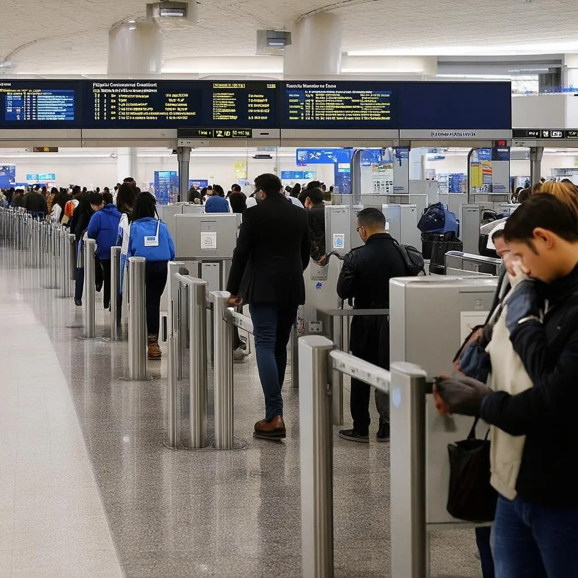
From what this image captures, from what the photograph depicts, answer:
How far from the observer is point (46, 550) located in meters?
4.16

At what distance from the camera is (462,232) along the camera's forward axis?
14.0m

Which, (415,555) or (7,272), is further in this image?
(7,272)

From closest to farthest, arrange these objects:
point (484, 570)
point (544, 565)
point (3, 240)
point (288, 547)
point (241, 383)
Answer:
point (544, 565)
point (484, 570)
point (288, 547)
point (241, 383)
point (3, 240)

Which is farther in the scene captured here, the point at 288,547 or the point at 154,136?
the point at 154,136

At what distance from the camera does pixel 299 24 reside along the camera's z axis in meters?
19.2

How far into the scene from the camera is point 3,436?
624cm

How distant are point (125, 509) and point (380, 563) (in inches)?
53.2

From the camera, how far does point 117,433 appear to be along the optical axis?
6273mm

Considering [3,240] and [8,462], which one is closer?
[8,462]

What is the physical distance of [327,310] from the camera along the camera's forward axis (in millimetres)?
6910

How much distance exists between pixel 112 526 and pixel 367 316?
220cm

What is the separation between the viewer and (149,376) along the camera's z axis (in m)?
8.28

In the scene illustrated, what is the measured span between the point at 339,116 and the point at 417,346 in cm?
1160

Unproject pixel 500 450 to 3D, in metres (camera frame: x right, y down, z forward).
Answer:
(0.49, 0.38, 2.34)

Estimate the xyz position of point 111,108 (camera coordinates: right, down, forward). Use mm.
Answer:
(-2556, -2605, 14445)

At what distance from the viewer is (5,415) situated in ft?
22.5

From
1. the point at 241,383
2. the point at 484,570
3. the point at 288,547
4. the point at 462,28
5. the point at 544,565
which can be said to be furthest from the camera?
the point at 462,28

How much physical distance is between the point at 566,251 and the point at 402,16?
18961 millimetres

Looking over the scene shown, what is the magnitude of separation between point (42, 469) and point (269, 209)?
6.53 feet

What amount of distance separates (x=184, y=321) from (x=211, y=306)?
274cm

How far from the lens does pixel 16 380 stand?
811cm

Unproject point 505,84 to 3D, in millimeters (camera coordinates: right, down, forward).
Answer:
(3184, -3002, 14758)
